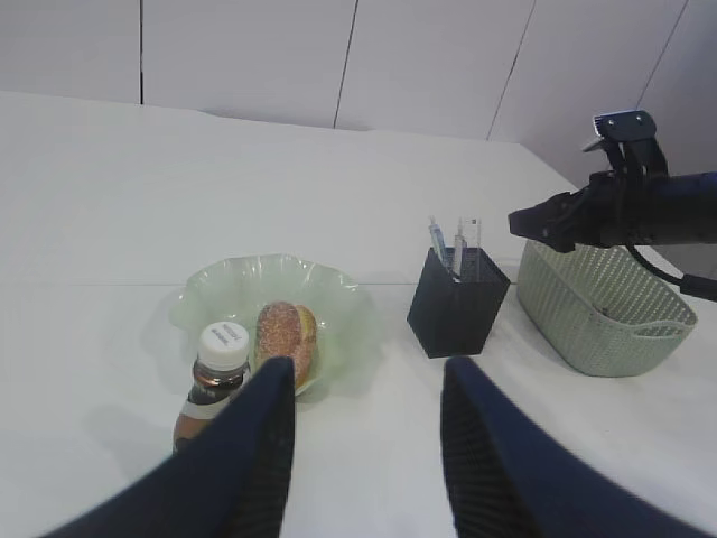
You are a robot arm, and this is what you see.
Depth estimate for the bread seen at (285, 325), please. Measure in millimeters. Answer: Roughly 539 millimeters
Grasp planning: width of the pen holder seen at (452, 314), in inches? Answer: Roughly 3.7 inches
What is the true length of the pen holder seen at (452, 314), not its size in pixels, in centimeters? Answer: Roughly 13.5 centimeters
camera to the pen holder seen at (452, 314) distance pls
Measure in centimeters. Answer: Roughly 61.0 centimeters
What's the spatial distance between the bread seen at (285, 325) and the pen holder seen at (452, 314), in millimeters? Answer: Roughly 189 millimeters
